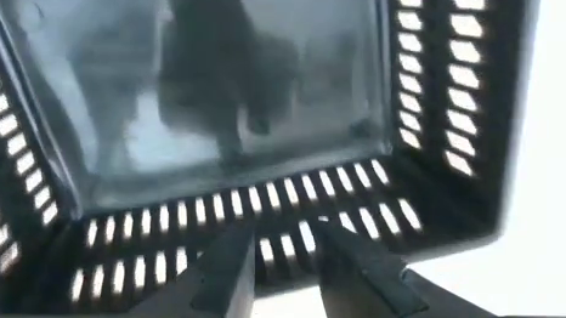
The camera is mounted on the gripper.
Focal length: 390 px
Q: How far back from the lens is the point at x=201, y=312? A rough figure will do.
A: around 2 inches
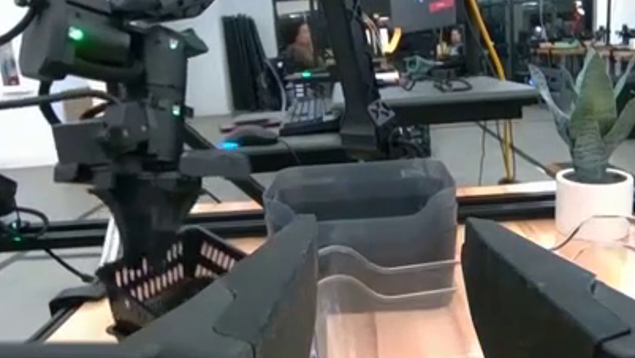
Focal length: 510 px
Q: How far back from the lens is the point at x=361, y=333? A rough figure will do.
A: around 18 inches
